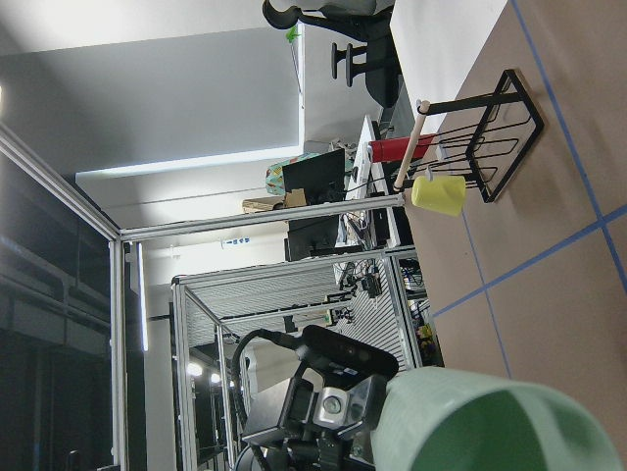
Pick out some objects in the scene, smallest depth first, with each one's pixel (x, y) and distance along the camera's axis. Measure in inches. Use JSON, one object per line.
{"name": "yellow cup", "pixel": [446, 193], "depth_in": 32.3}
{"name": "black metal rack", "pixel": [488, 161], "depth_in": 34.8}
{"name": "black computer monitor", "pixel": [320, 178], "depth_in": 90.1}

